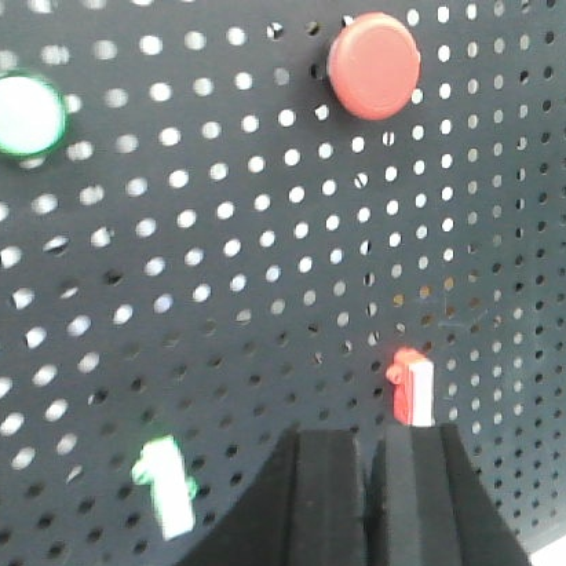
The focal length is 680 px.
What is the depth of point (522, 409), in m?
0.40
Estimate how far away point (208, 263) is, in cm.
27.0
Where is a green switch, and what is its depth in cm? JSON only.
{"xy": [19, 106], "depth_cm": 21.1}
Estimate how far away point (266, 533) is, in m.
0.08
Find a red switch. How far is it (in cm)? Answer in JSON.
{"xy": [375, 54], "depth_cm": 25.5}
